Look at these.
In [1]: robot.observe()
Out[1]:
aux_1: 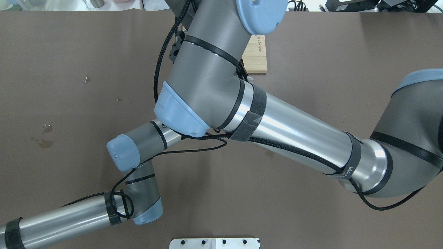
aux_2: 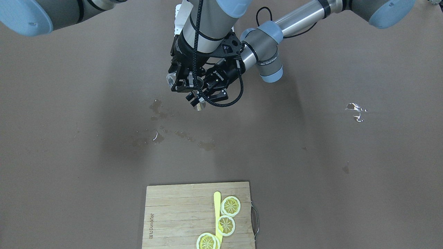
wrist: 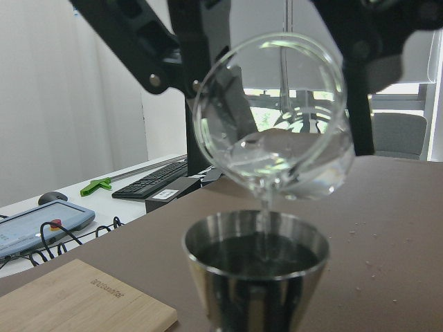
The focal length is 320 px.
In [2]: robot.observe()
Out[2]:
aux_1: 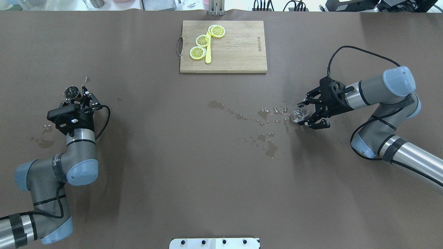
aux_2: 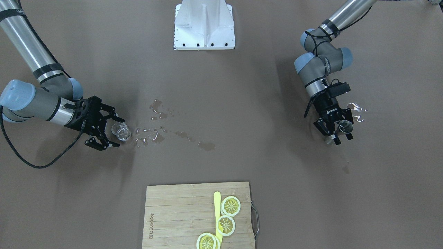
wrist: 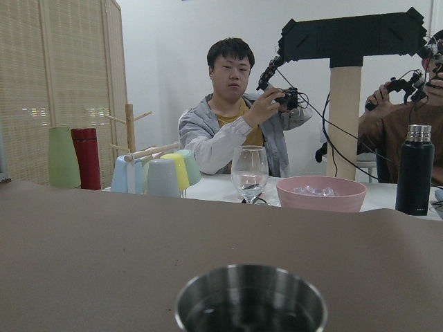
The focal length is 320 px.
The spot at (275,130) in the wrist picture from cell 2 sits 1.40 m from the camera.
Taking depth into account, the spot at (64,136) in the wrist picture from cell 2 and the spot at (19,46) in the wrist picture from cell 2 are 0.84 m apart.
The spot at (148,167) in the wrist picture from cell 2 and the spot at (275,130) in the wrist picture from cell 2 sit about 0.81 m from each other.
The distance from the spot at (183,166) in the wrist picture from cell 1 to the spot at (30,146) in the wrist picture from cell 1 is 1.58 m.
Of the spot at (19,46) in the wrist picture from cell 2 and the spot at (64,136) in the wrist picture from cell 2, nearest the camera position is the spot at (64,136) in the wrist picture from cell 2.
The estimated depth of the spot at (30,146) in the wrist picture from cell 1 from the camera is 2.39 m.
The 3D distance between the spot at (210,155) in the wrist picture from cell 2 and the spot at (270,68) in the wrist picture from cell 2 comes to 0.41 m.
